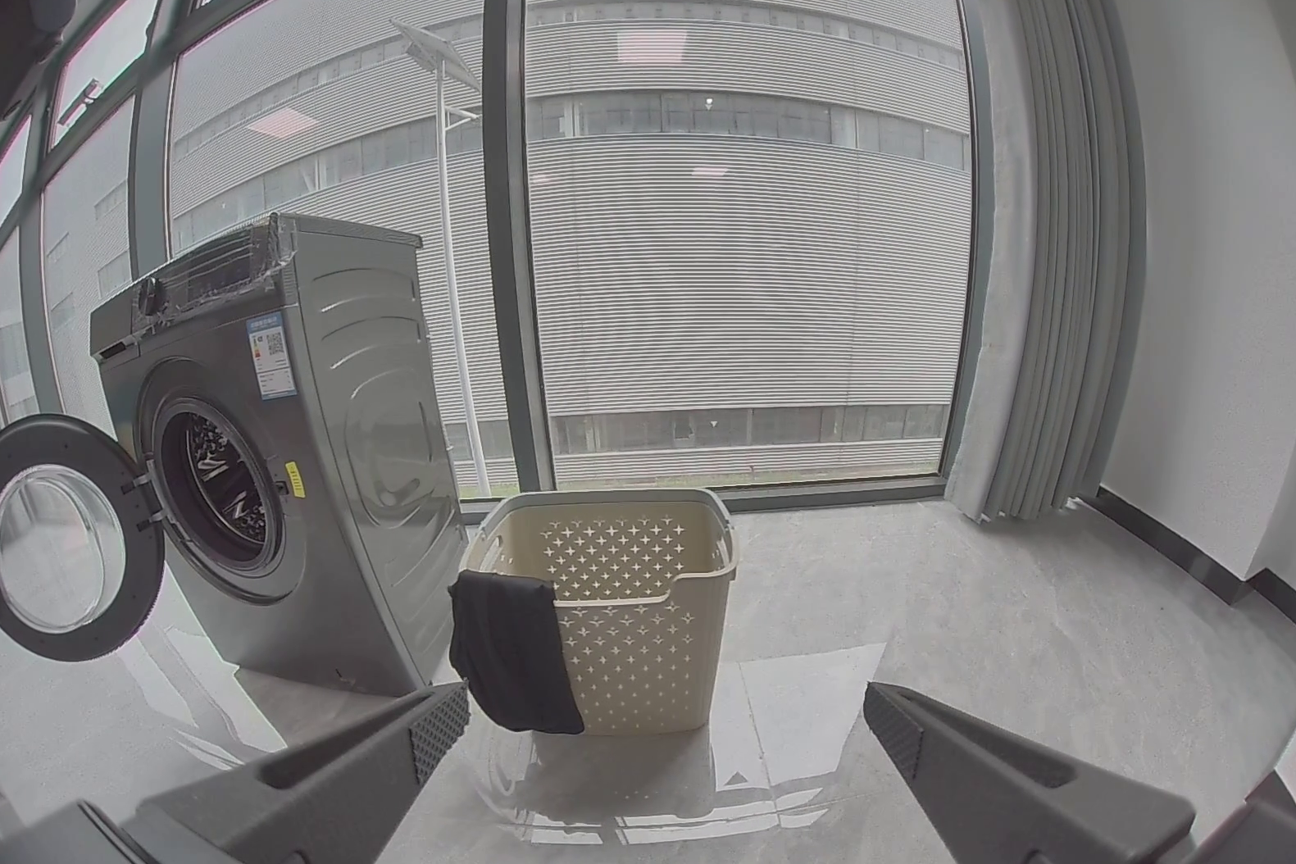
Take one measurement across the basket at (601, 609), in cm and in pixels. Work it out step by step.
Actual size ≈ 41.3 cm
Endpoints: (598, 491), (605, 734)
Size in the image = sqrt((605 - 598)^2 + (734 - 491)^2) = 243 px
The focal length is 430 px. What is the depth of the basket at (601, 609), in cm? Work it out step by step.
Depth = focal length * actual size / size in the image = 430 * 41.3 / 243 = 73.1 cm
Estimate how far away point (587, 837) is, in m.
0.486
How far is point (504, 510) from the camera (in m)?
0.694
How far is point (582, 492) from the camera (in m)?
0.730
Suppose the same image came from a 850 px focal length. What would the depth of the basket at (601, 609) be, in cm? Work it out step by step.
Depth = focal length * actual size / size in the image = 850 * 41.3 / 243 = 144.5 cm
